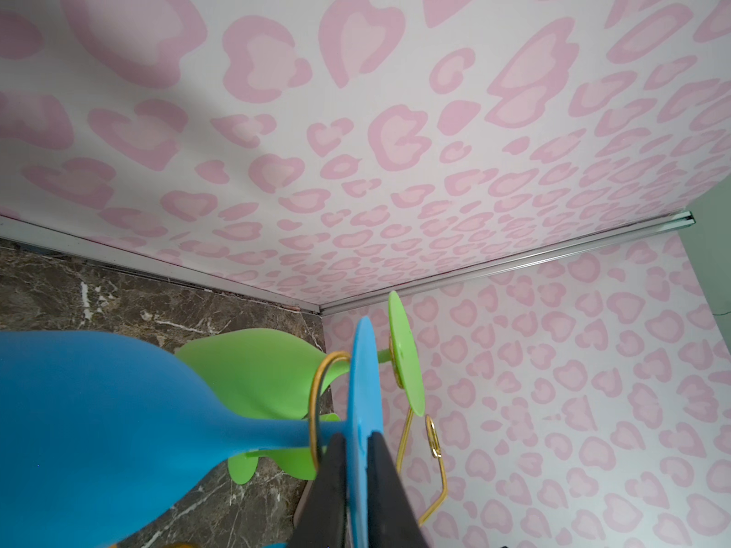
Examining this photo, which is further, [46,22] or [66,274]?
[66,274]

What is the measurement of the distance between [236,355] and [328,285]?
0.564 metres

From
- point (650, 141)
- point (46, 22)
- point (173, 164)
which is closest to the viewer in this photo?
point (46, 22)

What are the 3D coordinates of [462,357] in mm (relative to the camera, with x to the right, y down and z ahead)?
(264, 215, 855)

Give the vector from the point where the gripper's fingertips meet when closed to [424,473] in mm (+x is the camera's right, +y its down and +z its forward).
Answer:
(160, 452, 734)

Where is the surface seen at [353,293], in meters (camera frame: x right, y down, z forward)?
(-0.039, 0.054, 0.905)

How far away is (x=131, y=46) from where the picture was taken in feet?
0.605

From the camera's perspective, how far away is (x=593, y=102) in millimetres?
347

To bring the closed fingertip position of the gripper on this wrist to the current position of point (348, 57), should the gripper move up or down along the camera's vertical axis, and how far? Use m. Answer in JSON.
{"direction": "up", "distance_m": 0.201}

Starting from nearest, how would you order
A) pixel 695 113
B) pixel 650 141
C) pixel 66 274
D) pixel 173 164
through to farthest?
pixel 173 164, pixel 66 274, pixel 695 113, pixel 650 141

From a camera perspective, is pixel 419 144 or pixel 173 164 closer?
pixel 173 164

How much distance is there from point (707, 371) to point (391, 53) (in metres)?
0.950

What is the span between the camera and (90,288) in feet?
1.100

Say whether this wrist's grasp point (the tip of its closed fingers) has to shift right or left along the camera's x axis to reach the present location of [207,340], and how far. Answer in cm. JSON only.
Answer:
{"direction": "left", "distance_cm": 11.6}

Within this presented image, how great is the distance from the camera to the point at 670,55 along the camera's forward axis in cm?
30.7

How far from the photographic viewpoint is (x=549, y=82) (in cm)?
30.2

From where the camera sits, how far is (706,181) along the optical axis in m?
0.622

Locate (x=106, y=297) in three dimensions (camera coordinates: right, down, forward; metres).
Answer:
(-0.303, 0.026, 0.349)

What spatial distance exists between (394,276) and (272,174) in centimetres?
53.8

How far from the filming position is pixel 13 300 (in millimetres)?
271

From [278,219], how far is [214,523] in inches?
15.85

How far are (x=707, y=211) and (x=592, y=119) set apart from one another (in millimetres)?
655

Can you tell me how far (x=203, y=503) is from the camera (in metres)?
0.409

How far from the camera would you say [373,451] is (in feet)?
0.277

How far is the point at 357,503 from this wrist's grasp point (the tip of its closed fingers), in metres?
0.020

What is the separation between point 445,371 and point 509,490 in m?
0.297

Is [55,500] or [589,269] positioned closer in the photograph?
[55,500]
